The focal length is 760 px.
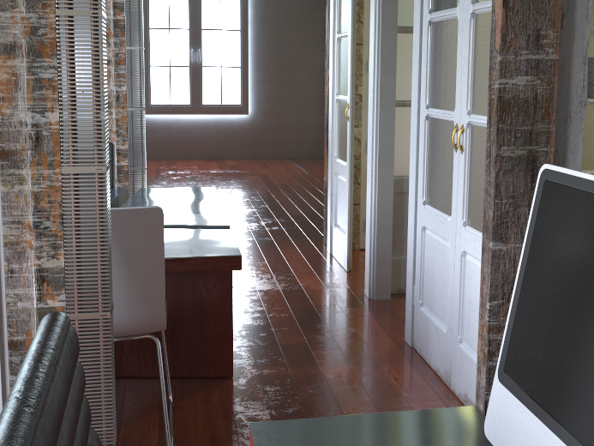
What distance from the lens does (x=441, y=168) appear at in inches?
132

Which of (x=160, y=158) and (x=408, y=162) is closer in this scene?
(x=408, y=162)

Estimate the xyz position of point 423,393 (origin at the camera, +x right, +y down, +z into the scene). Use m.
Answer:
(0.54, 0.72, 3.26)

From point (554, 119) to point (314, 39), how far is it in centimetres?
987

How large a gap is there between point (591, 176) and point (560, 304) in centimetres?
17

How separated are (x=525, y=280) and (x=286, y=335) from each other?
9.58ft

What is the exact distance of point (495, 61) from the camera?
2.06m

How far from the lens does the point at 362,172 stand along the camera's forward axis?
5.69 metres

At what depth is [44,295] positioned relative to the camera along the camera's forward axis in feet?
6.74

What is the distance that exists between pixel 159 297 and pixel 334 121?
3124 mm

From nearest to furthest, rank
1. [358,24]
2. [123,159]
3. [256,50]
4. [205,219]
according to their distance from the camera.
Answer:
[205,219], [123,159], [358,24], [256,50]

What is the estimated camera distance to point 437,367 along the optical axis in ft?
11.3

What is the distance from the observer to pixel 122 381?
338cm

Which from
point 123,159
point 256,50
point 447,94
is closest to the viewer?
point 447,94

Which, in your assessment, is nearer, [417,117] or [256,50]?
[417,117]

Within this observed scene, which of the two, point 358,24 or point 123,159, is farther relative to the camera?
point 358,24

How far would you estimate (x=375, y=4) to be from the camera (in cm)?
424

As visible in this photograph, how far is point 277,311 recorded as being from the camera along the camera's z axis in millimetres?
4333

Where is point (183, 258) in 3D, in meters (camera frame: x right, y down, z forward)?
(-0.42, 0.13, 2.84)

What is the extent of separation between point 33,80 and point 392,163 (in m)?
2.76

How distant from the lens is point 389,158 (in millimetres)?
4400

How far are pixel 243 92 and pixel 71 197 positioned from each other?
9.68 metres

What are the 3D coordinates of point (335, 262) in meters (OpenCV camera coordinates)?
(0.28, 0.28, 5.45)
